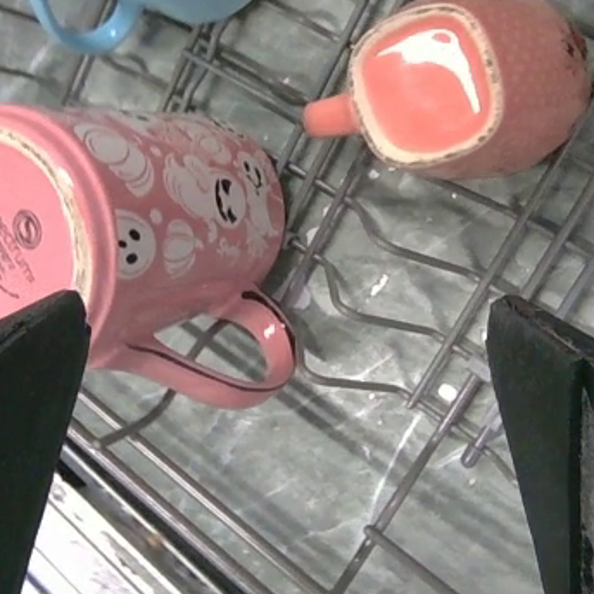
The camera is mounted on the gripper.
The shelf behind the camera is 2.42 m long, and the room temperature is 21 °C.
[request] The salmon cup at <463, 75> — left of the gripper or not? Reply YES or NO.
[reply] NO
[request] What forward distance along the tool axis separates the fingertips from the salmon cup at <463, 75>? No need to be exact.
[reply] 64 mm
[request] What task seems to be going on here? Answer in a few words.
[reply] Loading or unloading a dish rack
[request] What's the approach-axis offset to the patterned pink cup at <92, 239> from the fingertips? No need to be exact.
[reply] 36 mm
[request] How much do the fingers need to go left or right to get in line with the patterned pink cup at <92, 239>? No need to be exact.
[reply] left: 59 mm
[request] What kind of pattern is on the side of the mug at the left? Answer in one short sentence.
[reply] It has white Halloween-style drawings, including pumpkins and smiling faces.
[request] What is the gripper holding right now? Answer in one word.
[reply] Nothing
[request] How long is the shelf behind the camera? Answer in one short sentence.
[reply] The shelf behind the camera is 2.42 m long.
